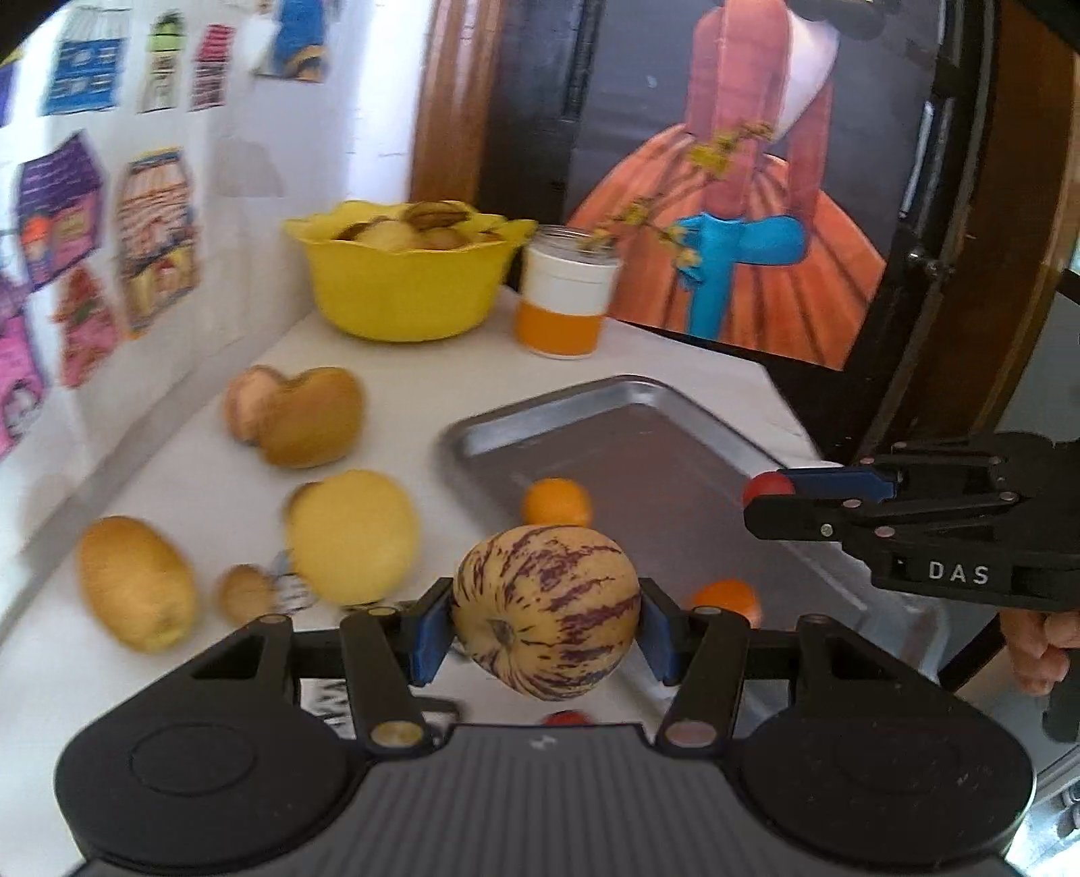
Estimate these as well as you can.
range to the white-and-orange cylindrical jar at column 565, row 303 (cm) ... 39.2
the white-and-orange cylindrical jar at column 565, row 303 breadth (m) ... 0.075
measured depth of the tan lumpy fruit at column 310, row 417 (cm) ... 24.0
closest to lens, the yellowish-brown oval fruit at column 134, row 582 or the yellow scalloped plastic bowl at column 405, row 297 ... yellowish-brown oval fruit
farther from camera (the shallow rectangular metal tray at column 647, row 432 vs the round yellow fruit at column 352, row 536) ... shallow rectangular metal tray
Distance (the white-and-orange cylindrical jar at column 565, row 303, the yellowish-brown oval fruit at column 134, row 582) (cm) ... 35.4
